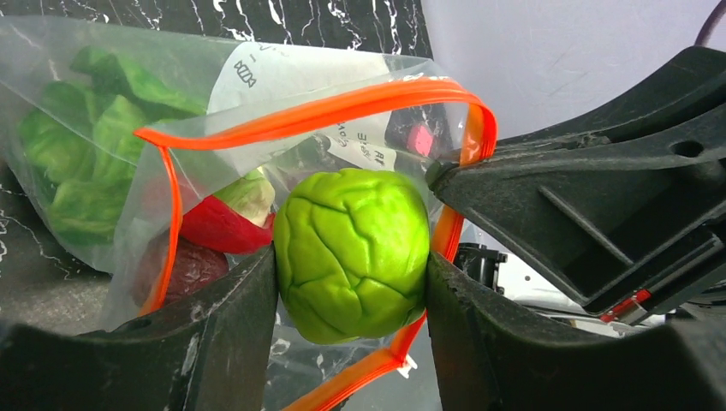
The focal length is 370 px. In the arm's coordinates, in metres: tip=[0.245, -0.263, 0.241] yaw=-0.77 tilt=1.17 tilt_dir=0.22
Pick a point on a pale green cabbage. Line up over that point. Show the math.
Pale green cabbage: at (351, 254)
Where the gripper would land: (129, 234)
Offset right in the image ~ -0.025 m (measured parallel to the ground, though from here the point appears right of the landing spot)
Offset up in the image ~ 0.004 m
Image right, in the arm's axes = (cos(yaw), sin(yaw)) = (cos(-0.77), sin(-0.77)) = (0.718, -0.696)
Image up, in the arm's axes = (-sin(yaw), cos(yaw)) = (0.696, 0.718)
Move = offset right * image right + offset up * image up = -0.025 * (0.718, -0.696) + 0.004 * (0.696, 0.718) = (-0.015, 0.020) m
Goal = tip + move = (0.245, -0.263) + (-0.015, 0.020) = (0.230, -0.243) m
Distance to move = sqrt((-0.015)**2 + 0.020**2) = 0.025 m
Lined up before the move (within 0.02 m)? 0.025 >= 0.02, so no
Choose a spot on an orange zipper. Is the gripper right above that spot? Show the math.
Orange zipper: at (308, 113)
Where the gripper would land: (129, 234)
Offset right in the image ~ -0.036 m (measured parallel to the ground, though from here the point appears right of the landing spot)
Offset up in the image ~ 0.047 m
Image right, in the arm's axes = (cos(yaw), sin(yaw)) = (cos(-0.77), sin(-0.77)) = (0.718, -0.696)
Image up, in the arm's axes = (-sin(yaw), cos(yaw)) = (0.696, 0.718)
Move = offset right * image right + offset up * image up = -0.036 * (0.718, -0.696) + 0.047 * (0.696, 0.718) = (0.007, 0.059) m
Goal = tip + move = (0.245, -0.263) + (0.007, 0.059) = (0.252, -0.204) m
Distance to move = sqrt(0.007**2 + 0.059**2) = 0.059 m
Lined up (within 0.02 m)? 0.059 >= 0.02, so no
